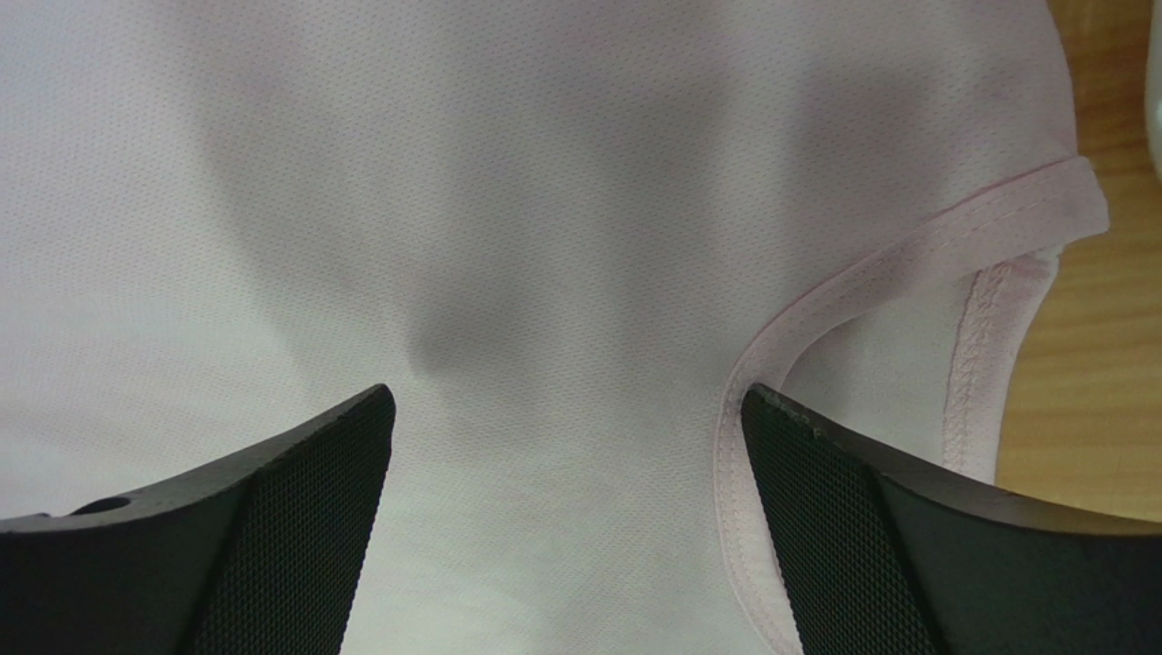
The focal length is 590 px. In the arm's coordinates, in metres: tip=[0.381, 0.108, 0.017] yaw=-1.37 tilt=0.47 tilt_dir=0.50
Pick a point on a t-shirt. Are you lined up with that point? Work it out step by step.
T-shirt: pixel (558, 212)
Spot straight below the gripper: (576, 373)
Offset right in the picture ≈ -0.004 m
Offset up in the picture ≈ 0.044 m
Picture right, in the arm's axes = (cos(yaw), sin(yaw)) = (cos(-1.37), sin(-1.37)) = (0.199, -0.980)
Picture up, in the arm's axes = (-sin(yaw), cos(yaw)) = (0.980, 0.199)
Move = offset right × picture right + offset up × picture up = -0.004 × (0.199, -0.980) + 0.044 × (0.980, 0.199) = (0.042, 0.013) m
Target = tip + move = (0.381, 0.108) + (0.042, 0.013) = (0.423, 0.121) m
Distance to move = √(0.042² + 0.013²) = 0.044 m
Lined up (within 0.02 m)? 0.044 ≥ 0.02, so no
